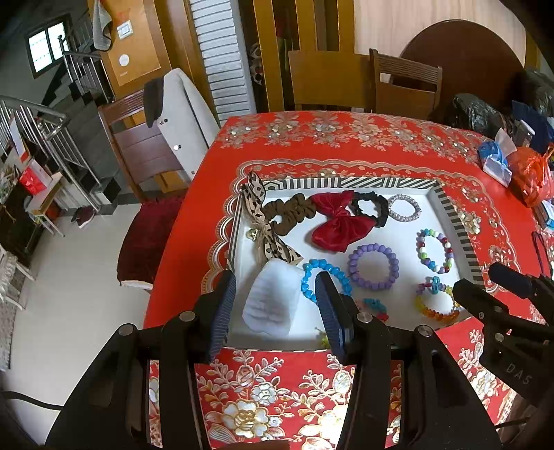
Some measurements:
### If I'm looking through this camera, how far away is the red bow near (x=337, y=222) (cm)?
About 26.9 centimetres

### How far into the scene is the leopard ribbon near (x=263, y=225), counting from the camera (cm)?
About 27.9 centimetres

### Is the brown scrunchie near (x=288, y=214) located more distant from the camera compared to the white jacket near (x=173, y=117)? Reply YES or NO.
NO

